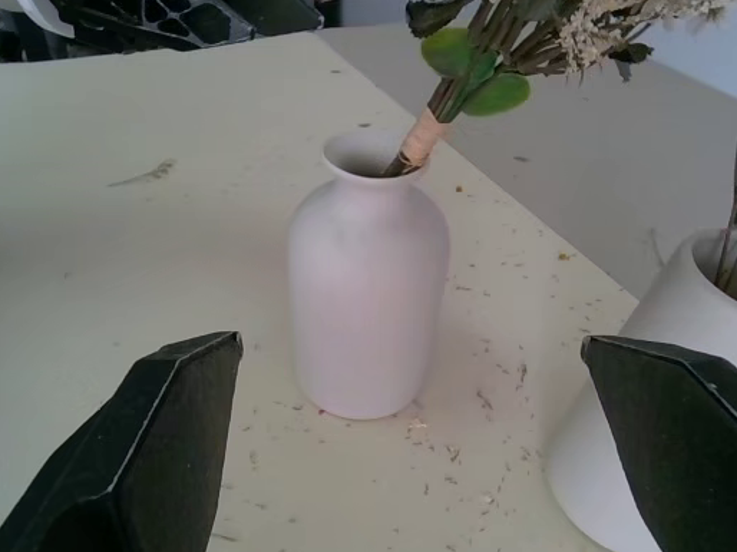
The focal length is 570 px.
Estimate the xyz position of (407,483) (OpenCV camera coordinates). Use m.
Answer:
(0.020, 0.105, 0.283)

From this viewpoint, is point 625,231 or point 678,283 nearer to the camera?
point 678,283

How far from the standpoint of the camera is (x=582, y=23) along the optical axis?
17.0 cm

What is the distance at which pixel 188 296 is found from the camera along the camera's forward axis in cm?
37.6

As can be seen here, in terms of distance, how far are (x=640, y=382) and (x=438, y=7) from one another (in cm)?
15.0

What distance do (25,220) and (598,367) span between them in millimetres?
454

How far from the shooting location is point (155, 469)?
0.213 feet

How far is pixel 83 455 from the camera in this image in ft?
0.201

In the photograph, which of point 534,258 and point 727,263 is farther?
point 534,258

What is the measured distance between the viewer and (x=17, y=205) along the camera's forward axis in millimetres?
446

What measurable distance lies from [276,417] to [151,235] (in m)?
0.196

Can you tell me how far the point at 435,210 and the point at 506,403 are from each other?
13.1 cm

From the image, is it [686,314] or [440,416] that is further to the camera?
[440,416]

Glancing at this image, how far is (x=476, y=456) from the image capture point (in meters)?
0.298

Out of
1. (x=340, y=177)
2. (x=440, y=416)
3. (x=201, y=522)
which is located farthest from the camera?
(x=440, y=416)

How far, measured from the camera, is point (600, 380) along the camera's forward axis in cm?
10.1

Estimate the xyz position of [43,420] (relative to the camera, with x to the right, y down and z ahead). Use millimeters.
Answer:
(-172, 77, 296)

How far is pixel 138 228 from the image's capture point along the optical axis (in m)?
0.432

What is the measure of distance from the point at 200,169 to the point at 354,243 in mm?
308

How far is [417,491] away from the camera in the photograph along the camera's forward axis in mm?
280

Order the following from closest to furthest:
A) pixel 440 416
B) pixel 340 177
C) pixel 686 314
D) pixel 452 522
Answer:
pixel 686 314, pixel 340 177, pixel 452 522, pixel 440 416

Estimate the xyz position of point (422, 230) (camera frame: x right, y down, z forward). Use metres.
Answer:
(0.024, -0.020, 0.250)

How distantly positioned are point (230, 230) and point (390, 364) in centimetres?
21.0
